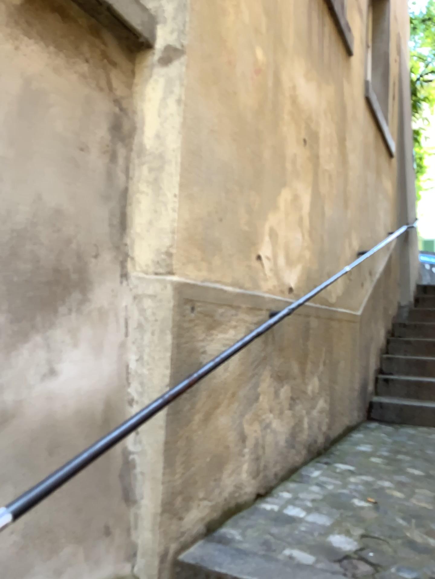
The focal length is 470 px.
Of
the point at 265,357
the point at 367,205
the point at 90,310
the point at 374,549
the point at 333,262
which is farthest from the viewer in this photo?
the point at 367,205

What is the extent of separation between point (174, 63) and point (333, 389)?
205 cm

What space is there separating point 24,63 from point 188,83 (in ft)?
1.57

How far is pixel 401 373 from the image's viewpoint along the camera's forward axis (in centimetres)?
398

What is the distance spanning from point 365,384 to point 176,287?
106 inches

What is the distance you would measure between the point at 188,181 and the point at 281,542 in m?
1.10

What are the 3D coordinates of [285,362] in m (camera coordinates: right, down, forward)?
(0.29, 0.32, 2.07)

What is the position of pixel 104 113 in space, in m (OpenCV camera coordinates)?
(-0.33, -0.51, 1.37)

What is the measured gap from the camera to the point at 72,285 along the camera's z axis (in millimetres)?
1208

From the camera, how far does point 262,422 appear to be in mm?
1839

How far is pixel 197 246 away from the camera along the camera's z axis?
146cm

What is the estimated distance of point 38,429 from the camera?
1051 mm

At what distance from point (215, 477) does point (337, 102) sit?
8.28 ft

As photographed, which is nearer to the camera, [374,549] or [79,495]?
[79,495]

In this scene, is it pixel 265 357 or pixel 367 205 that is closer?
pixel 265 357

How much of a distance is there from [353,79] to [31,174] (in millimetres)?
2978

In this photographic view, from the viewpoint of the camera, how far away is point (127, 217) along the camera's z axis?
140 centimetres

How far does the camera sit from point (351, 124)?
342cm

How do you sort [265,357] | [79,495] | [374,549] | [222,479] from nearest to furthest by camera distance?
[79,495]
[374,549]
[222,479]
[265,357]

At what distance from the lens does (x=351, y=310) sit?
3.28 metres

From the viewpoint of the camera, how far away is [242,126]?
177 cm

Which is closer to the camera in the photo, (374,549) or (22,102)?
(22,102)

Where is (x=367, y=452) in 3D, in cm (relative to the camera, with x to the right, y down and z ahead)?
(77, 85, 244)
